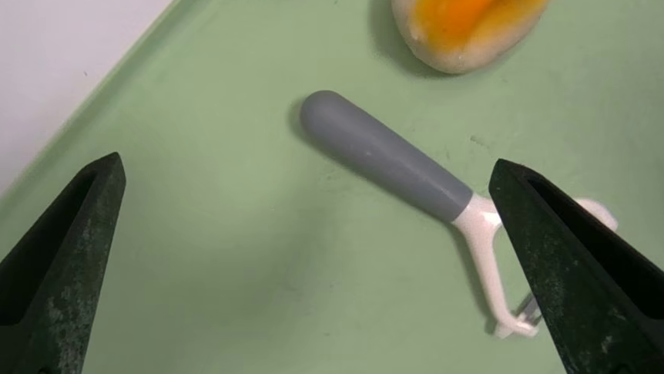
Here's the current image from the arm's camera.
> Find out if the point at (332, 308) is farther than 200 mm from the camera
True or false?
true
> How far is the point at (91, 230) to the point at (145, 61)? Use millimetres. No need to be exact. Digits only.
185
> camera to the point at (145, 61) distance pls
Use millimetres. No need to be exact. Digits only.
254
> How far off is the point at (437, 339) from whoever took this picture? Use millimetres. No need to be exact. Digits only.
239
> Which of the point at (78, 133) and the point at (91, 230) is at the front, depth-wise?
point at (91, 230)
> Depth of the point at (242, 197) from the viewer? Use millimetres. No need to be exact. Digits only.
248
